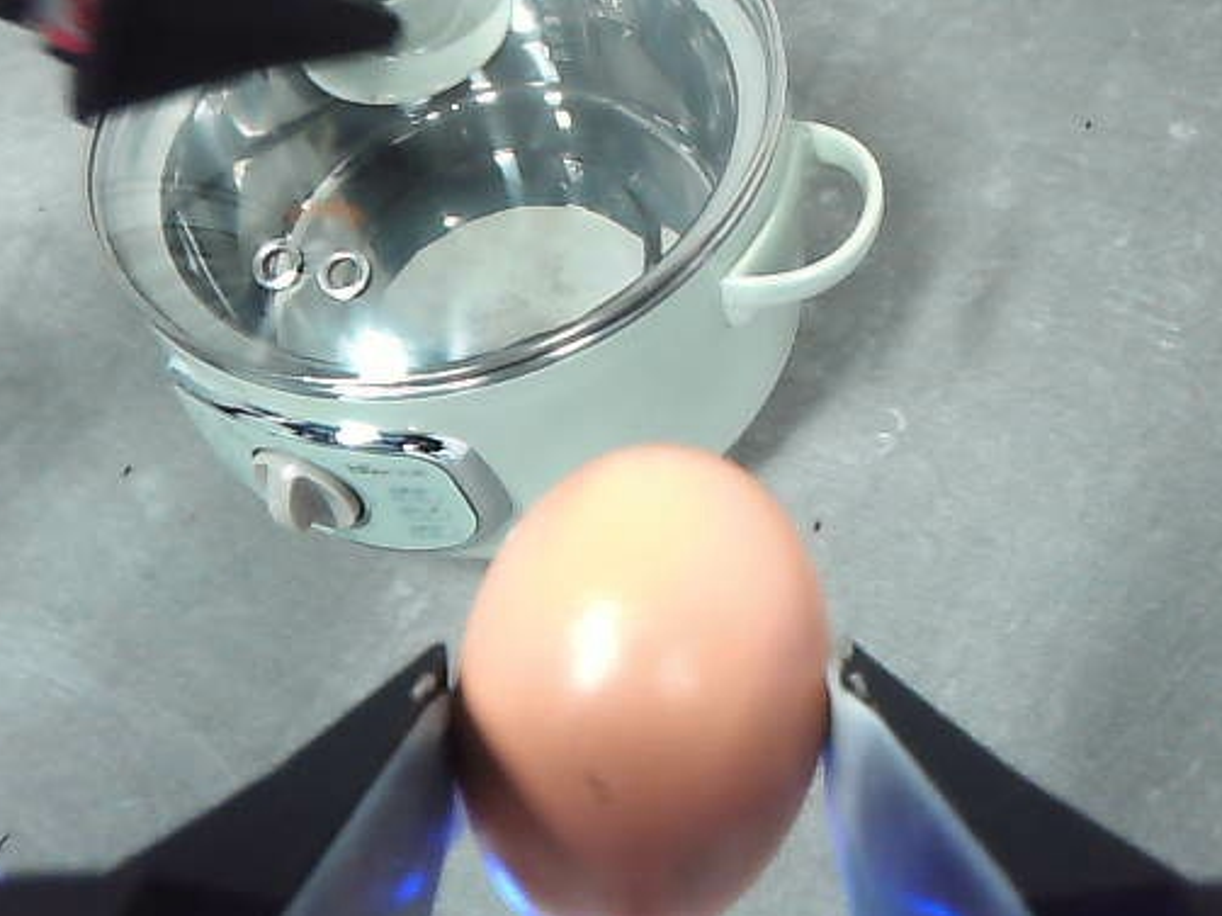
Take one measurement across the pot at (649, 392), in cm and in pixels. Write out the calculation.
Real span ≈ 22.6 cm
Edges: (164, 355), (783, 45)
Span in pixels = sqrt((783 - 164)^2 + (355 - 45)^2) = 692 px
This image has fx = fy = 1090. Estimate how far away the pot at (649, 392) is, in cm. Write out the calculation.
Depth = focal length * real span / span in pixels = 1090 * 22.6 / 692 = 35.6 cm
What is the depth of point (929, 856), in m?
0.095
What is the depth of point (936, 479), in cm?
43.4
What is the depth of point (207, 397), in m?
0.355
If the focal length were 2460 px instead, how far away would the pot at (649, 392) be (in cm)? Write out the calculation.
Depth = focal length * real span / span in pixels = 2460 * 22.6 / 692 = 80.3 cm
